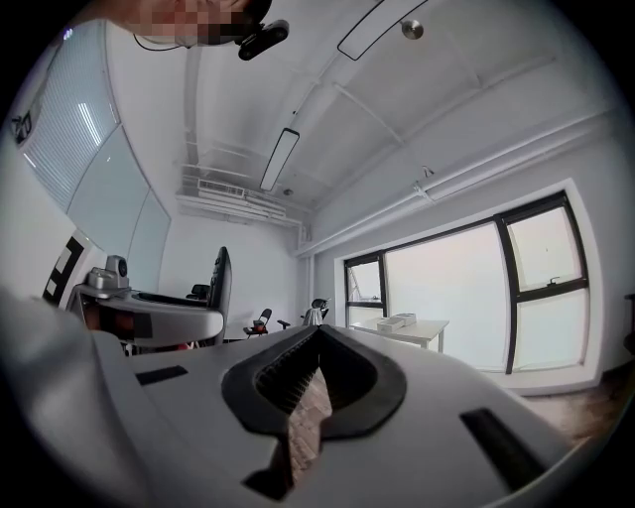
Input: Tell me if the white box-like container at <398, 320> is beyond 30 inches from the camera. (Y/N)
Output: Y
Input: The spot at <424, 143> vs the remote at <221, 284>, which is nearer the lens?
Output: remote at <221, 284>
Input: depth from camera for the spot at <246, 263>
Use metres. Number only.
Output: 3.081
